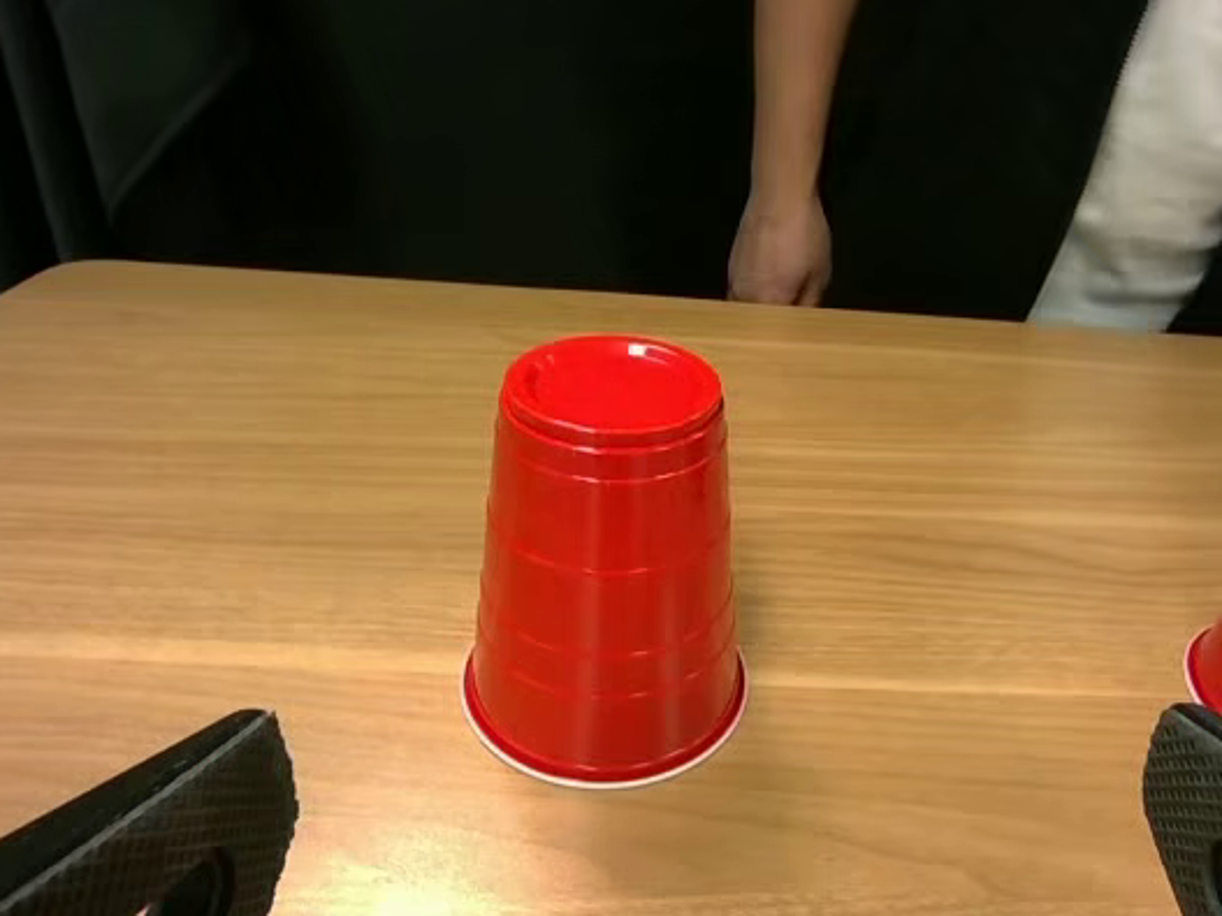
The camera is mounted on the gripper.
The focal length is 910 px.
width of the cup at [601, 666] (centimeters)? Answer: My estimate is 7.1 centimeters.
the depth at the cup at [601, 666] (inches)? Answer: Looks like 10.3 inches.
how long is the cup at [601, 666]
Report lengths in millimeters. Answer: Looks like 136 millimeters.
